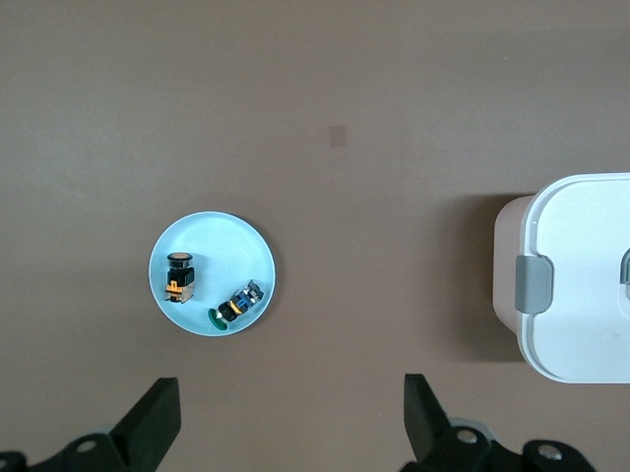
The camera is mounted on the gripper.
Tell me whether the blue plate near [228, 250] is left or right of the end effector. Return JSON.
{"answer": "left"}
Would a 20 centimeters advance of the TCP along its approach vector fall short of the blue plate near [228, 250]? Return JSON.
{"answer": true}
